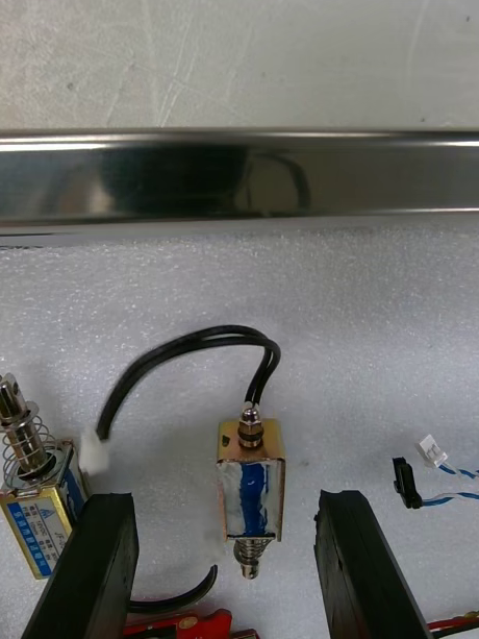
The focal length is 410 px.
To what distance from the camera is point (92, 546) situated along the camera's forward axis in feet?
0.272

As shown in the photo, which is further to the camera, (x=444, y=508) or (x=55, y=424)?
(x=444, y=508)

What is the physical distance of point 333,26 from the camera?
77mm

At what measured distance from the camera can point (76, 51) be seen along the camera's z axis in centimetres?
7.2

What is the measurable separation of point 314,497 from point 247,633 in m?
0.063

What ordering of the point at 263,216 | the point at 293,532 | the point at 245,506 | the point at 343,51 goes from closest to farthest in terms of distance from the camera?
the point at 263,216
the point at 343,51
the point at 245,506
the point at 293,532

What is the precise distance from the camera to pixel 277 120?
3.23 inches

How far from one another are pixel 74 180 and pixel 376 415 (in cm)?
9.6

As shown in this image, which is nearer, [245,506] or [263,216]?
[263,216]

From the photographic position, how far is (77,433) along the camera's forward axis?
102 mm

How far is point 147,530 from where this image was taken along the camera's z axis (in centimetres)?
11.9

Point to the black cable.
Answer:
(185, 345)

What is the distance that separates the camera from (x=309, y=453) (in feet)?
0.381

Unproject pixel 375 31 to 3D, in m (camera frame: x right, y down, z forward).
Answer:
(0.027, -0.056, 0.079)

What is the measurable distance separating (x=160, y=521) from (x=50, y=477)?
4.1 cm

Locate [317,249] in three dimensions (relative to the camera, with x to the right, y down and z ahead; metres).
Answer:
(0.017, -0.016, 0.092)

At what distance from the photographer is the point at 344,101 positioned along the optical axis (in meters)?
0.083

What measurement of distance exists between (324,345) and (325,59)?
0.062 meters
